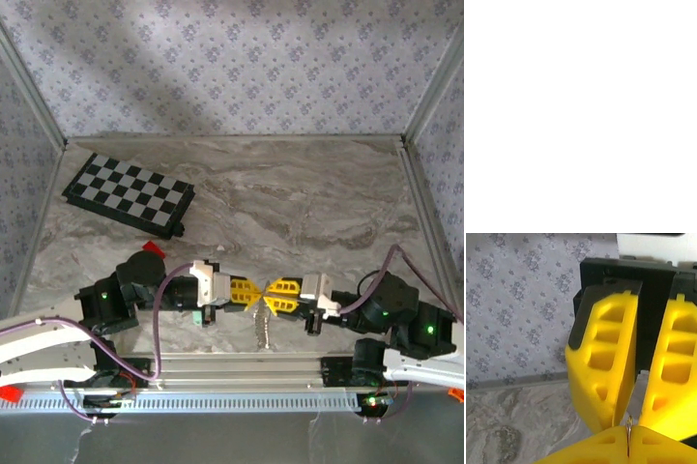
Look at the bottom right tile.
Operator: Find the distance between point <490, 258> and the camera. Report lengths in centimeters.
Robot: 67.7 centimeters
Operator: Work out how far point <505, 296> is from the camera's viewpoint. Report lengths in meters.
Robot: 0.721 meters
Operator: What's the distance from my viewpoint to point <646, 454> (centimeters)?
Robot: 7.1 centimeters
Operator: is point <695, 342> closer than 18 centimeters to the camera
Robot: yes
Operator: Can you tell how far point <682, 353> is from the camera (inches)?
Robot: 4.4 inches
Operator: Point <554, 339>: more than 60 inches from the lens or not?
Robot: no
